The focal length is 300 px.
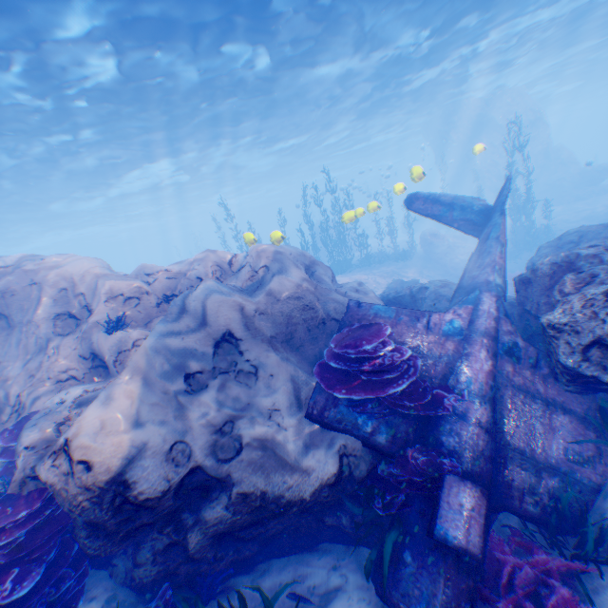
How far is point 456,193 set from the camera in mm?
40281

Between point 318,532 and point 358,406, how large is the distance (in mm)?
2500

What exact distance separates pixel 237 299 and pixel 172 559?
169 inches

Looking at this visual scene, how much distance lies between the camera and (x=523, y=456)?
4.75 meters

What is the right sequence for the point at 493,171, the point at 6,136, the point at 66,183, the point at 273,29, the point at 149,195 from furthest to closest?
1. the point at 149,195
2. the point at 493,171
3. the point at 66,183
4. the point at 6,136
5. the point at 273,29

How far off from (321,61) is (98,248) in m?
82.7

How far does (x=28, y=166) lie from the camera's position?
799 inches

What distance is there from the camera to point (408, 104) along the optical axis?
28.4m

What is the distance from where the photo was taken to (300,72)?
57.3 ft

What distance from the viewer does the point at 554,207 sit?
98.8ft

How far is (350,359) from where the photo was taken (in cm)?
510

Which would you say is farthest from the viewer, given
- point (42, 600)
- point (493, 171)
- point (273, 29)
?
point (493, 171)

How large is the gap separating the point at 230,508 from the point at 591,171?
39976 mm

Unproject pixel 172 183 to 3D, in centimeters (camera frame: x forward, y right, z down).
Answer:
(3441, -1489, -1360)

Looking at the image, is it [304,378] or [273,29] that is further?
[273,29]

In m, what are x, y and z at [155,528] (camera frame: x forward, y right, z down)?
(4.40, -2.15, 3.25)

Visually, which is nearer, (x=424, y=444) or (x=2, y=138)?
(x=424, y=444)

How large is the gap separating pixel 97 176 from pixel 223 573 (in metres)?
30.2

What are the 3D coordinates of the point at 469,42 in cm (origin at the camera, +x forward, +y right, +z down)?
(1925, 1050, -1657)

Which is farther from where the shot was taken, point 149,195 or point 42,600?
point 149,195

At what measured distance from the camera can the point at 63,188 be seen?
26.4 m

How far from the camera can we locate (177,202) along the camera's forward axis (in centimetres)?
4619

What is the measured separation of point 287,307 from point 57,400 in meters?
4.75
